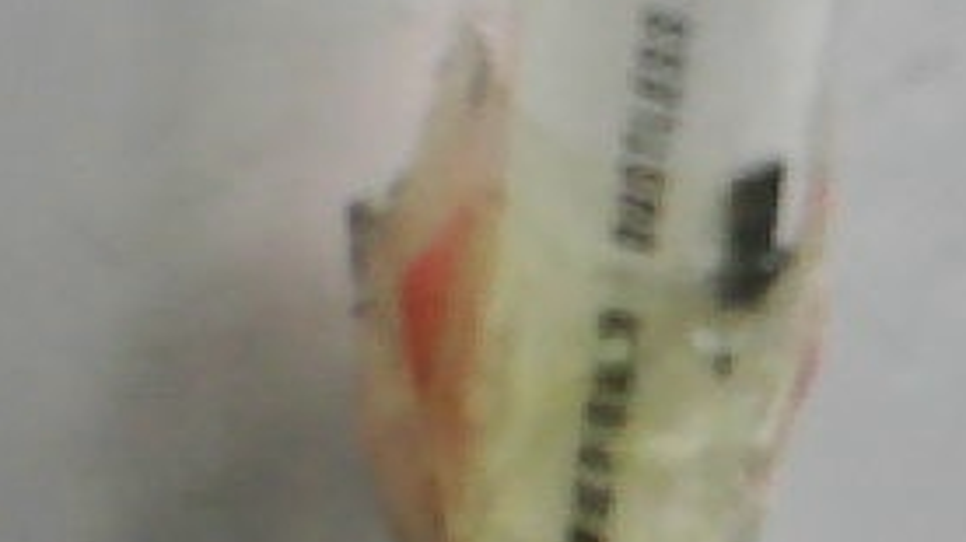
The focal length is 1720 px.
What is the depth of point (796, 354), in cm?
8.9
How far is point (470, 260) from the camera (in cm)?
8.7
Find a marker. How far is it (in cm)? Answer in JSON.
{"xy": [593, 257], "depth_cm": 8.0}
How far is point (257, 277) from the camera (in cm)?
10.3
